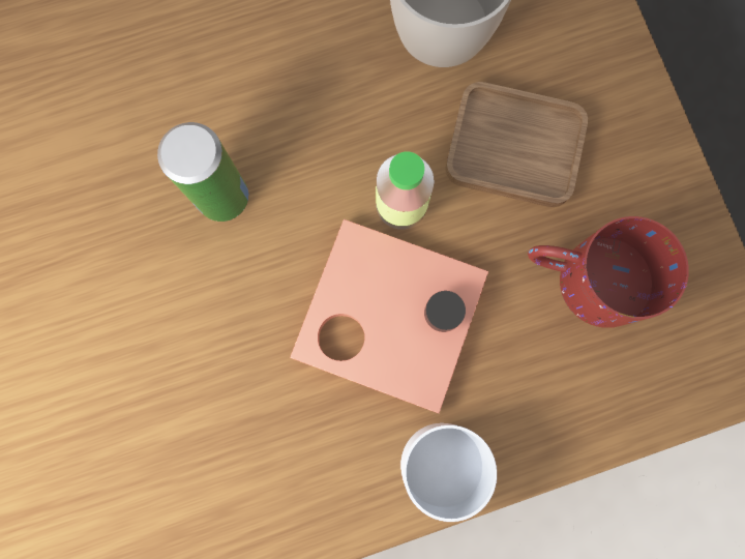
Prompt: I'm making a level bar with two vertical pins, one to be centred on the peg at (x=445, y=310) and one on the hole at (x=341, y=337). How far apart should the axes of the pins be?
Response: 10.0 cm.

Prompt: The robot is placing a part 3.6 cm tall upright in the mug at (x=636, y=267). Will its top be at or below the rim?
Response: Yes.

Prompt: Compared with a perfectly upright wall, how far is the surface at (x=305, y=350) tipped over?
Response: 90°.

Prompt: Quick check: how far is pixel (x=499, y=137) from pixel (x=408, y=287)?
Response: 18.3 cm.

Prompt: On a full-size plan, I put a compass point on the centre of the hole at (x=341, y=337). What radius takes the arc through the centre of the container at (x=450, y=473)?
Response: 15.3 cm.

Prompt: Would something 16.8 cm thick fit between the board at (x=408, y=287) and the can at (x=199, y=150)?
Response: No.

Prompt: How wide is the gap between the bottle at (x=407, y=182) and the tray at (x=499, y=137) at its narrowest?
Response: 2.9 cm.

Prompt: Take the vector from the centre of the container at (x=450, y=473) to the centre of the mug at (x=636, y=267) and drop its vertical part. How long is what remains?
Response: 23.9 cm.

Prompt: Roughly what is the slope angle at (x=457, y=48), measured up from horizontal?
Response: 85°.

